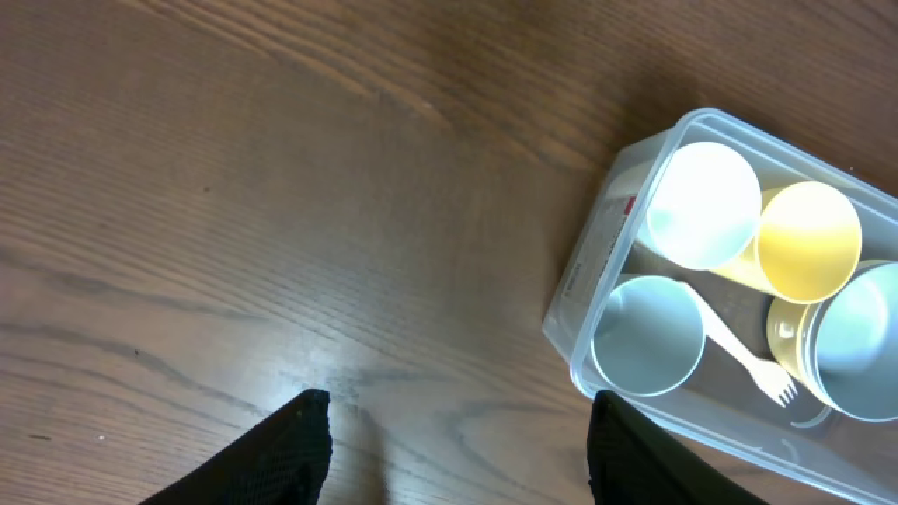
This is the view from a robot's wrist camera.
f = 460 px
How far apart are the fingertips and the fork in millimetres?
408 millimeters

